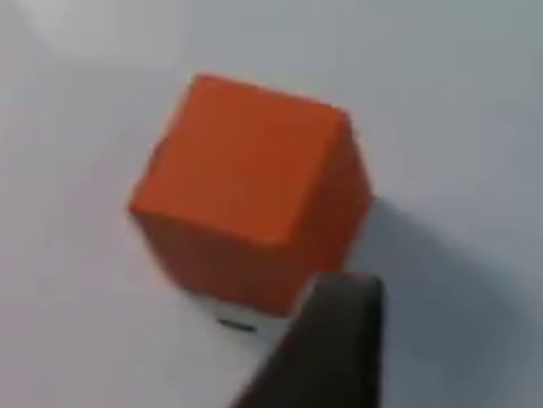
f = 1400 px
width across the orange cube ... 6.9cm
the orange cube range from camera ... 39.2cm
